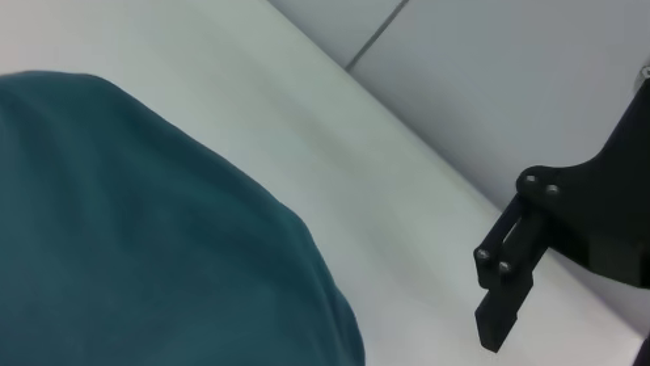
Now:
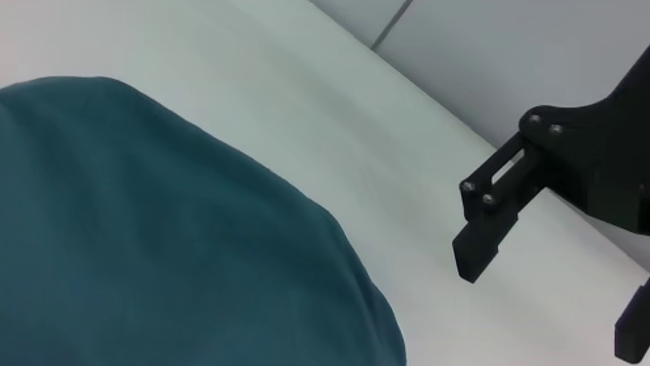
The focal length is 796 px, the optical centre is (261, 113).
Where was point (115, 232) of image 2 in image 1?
[96, 223]
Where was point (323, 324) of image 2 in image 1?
[289, 324]
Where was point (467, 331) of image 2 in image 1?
[421, 346]
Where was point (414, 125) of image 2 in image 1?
[382, 146]
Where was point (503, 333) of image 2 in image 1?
[456, 351]
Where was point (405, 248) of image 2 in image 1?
[367, 263]
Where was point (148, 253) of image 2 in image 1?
[127, 245]
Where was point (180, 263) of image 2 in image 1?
[156, 256]
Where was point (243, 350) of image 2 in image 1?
[213, 342]
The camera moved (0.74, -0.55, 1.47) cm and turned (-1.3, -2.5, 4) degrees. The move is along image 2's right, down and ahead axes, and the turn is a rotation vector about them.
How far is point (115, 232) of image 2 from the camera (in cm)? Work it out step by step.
Same point in image 1: (96, 223)
Lens distortion: small
Corrected for the turn = (96, 223) rotated by (1.3, 2.5, -4) degrees = (140, 214)
Parallax in x = 140 - 115 = 25 px
Pixels from centre = 140 - 261 = -121 px
Depth = (focal length × move right - pixels from centre × move ahead) / parallax = (796 × 0.74 - (-121) × 1.47) / 25 = (589.04 - (-177.87)) / 25 = 766.91 / 25 = 30.7 cm
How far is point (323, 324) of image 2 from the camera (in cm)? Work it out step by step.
Same point in image 1: (289, 324)
Lens distortion: small
Corrected for the turn = (289, 324) rotated by (1.3, 2.5, -4) degrees = (338, 302)
Parallax in y = 302 - 324 = -22 px
Pixels from centre = 302 - 113 = 189 px
Depth = (focal length × move down - pixels from centre × move ahead) / parallax = (796 × (-0.55) - 189 × 1.47) / (-22) = (-437.8 - 277.83) / (-22) = -715.63 / (-22) = 32.5 cm
